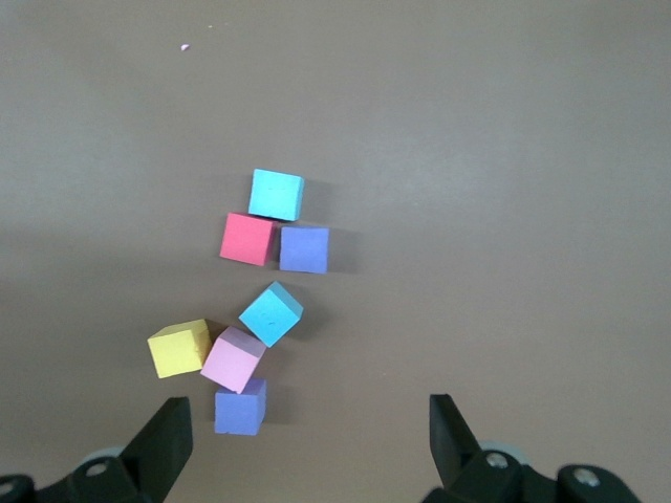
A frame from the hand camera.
From where the picture was taken, the spot at pixel <629, 70> is about 551 mm away.
In this image, the depth of the spot at pixel <222, 99> is roughly 572 mm.
Seen from the camera, the spot at pixel <476, 255> lies at a depth of 586 mm.
The distance from the camera to the spot at pixel <522, 178> comes out to 572 mm.
From the look of it, the spot at pixel <421, 146> is 571 mm from the camera.
From the viewpoint of this photo, the spot at pixel <135, 299> is 609 mm away.
